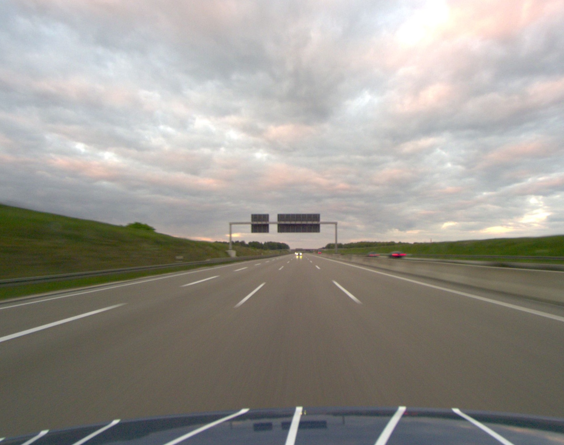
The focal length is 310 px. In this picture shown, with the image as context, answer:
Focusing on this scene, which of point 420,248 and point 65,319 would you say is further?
point 420,248

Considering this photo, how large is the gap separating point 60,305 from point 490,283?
49.3ft

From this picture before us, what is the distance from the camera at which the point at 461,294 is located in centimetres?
992

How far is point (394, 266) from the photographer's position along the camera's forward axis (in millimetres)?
21195

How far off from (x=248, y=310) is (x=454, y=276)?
9322mm

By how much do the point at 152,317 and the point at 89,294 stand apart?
750cm

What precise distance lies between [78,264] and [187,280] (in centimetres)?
802

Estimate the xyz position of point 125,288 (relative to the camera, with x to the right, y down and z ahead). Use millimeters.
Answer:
(-7873, 3403, 15640)

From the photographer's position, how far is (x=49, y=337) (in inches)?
259

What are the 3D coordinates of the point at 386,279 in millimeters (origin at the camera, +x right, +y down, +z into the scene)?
(5621, 3050, 15704)

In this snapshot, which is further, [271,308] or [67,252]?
[67,252]

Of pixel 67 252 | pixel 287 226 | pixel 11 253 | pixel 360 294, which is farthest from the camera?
pixel 287 226

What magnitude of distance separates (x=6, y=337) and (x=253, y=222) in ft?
194

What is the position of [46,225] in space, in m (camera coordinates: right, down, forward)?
(-17.63, 0.34, 24.23)

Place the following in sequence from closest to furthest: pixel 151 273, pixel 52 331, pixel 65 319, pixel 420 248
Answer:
pixel 52 331 → pixel 65 319 → pixel 151 273 → pixel 420 248

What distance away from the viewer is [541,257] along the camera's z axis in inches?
1155

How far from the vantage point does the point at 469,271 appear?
11.5m

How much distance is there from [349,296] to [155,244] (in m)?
32.2

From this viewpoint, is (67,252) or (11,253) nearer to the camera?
(11,253)

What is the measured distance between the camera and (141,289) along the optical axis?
14.9 meters

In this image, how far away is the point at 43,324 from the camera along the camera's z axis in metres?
7.87

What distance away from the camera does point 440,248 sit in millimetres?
63629

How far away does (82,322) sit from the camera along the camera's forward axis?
7.92 metres
